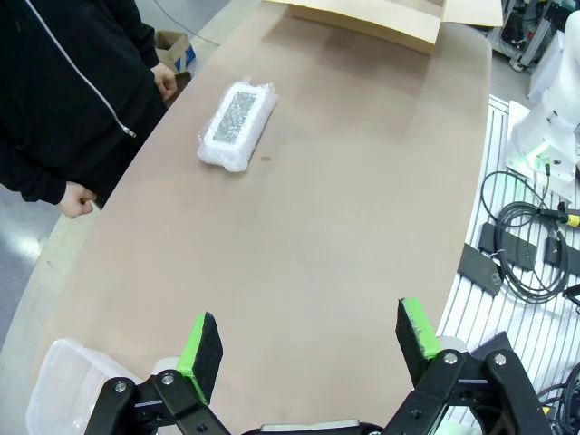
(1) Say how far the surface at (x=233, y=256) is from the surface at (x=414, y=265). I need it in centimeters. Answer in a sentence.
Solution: A straight line from the surface at (x=233, y=256) to the surface at (x=414, y=265) would be 27.6cm long.
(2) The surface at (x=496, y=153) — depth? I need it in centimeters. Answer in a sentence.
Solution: Measured from the camera, the surface at (x=496, y=153) is 68.7cm away.
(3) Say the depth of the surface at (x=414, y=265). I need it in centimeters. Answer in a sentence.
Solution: Along the camera's viewing axis, the surface at (x=414, y=265) is 46.8cm out.
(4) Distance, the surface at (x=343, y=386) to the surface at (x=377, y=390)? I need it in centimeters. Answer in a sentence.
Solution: The surface at (x=377, y=390) lies at a distance from the surface at (x=343, y=386) of about 5.0cm.
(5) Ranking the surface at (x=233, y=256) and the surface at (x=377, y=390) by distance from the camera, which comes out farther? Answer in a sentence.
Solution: In this photo, of the surface at (x=233, y=256) and the surface at (x=377, y=390), the more distant one is the surface at (x=233, y=256).
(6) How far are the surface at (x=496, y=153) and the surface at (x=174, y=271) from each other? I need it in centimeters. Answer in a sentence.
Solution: The surface at (x=496, y=153) and the surface at (x=174, y=271) are 76.0cm apart.
